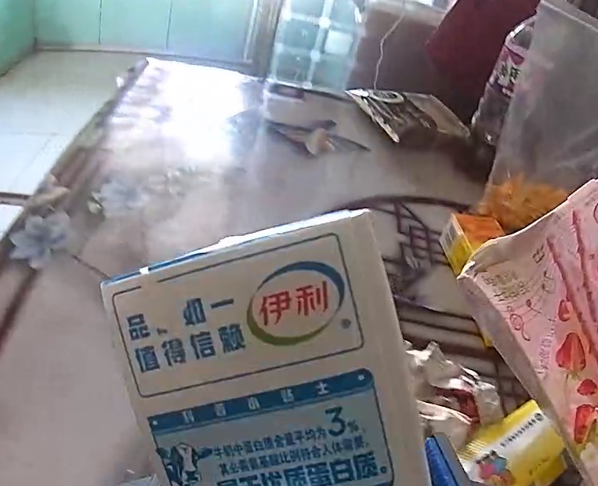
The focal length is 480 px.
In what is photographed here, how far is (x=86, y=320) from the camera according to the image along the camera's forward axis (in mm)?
323

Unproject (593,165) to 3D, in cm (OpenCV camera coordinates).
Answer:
(35.0, -10.8, 50.0)

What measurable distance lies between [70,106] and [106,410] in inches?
81.63

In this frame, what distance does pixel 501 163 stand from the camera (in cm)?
49.2

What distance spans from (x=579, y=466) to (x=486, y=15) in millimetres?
1007

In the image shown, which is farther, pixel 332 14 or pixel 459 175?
pixel 332 14

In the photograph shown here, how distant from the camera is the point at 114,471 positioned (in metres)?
0.248

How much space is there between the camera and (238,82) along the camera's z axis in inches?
25.58

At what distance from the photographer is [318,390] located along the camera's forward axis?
7.7 centimetres

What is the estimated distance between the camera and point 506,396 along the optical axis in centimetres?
34.7

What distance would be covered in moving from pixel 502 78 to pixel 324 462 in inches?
21.11

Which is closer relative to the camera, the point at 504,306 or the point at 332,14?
the point at 504,306

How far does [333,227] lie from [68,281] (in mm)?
327

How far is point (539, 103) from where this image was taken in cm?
45.6

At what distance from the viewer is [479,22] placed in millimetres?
926

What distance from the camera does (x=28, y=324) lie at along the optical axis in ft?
1.016

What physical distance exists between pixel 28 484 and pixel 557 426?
279 millimetres

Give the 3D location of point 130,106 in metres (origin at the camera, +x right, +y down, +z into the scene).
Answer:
(-0.205, -0.174, 0.554)

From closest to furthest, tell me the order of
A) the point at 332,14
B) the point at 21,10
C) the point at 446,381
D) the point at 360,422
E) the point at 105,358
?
the point at 360,422 → the point at 446,381 → the point at 105,358 → the point at 332,14 → the point at 21,10

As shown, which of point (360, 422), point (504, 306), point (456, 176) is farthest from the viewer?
point (456, 176)

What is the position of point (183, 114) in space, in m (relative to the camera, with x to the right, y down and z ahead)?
(-0.137, -0.157, 0.557)

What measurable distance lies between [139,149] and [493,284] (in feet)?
1.367

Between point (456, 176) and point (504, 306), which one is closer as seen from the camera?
point (504, 306)
